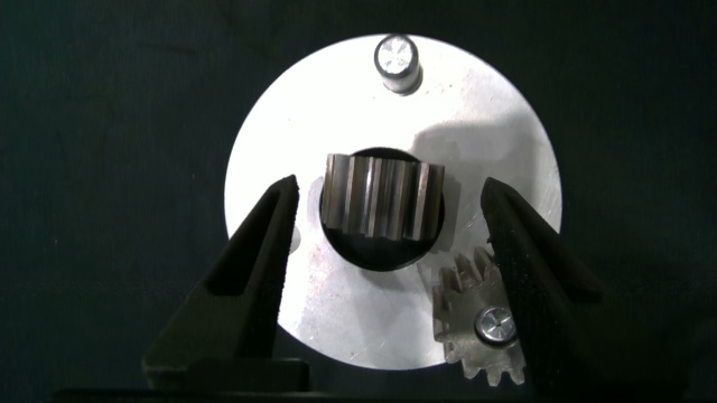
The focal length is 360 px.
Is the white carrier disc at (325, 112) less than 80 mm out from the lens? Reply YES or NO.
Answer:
NO
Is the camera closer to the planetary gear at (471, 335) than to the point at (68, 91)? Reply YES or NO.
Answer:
YES
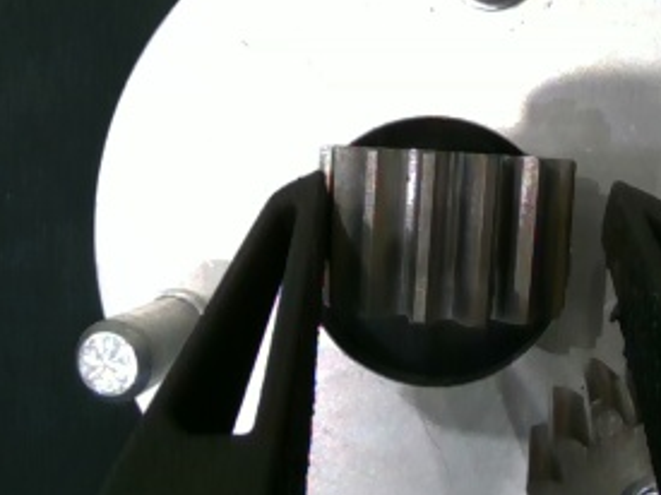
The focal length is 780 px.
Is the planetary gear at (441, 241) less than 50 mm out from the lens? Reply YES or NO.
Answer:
NO
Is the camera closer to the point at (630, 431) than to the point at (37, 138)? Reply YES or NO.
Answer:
YES
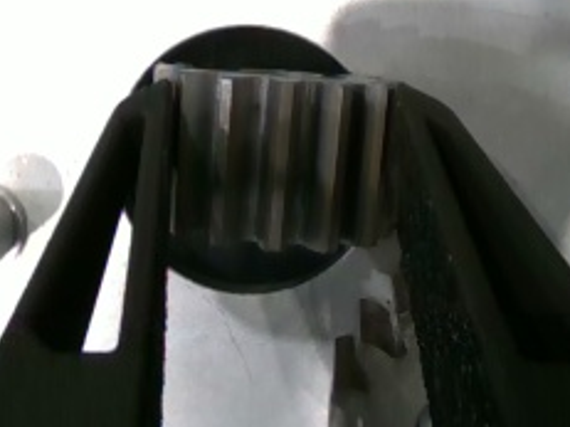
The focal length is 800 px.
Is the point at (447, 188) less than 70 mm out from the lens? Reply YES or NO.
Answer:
NO
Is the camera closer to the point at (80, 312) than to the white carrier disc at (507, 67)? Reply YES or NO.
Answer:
YES
